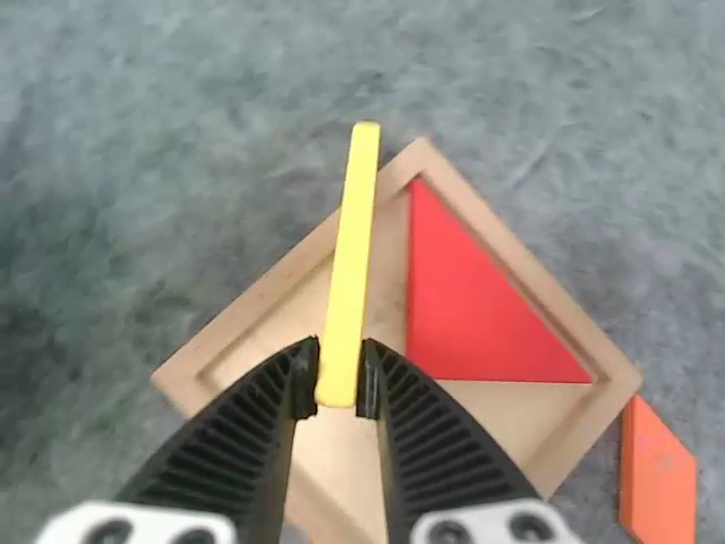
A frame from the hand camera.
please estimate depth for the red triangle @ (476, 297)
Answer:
Close to 17.7 centimeters.
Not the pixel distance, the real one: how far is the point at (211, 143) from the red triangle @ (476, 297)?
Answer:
It comes to 10.6 centimeters.
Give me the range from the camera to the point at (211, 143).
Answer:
Estimated at 17.8 centimeters.
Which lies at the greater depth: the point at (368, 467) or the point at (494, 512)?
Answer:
That would be the point at (368, 467).
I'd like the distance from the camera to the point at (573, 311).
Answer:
The point at (573, 311) sits about 19.0 centimeters away.
